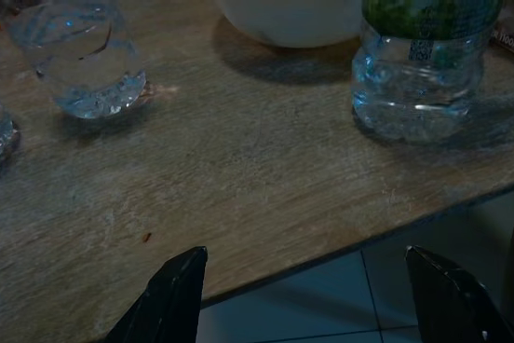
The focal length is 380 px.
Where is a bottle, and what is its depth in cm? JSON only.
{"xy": [417, 64], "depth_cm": 15.3}
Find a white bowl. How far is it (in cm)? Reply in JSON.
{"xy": [293, 23], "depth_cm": 20.6}
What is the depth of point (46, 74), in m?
0.19
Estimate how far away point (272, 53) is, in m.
0.23
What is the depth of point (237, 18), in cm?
21.7
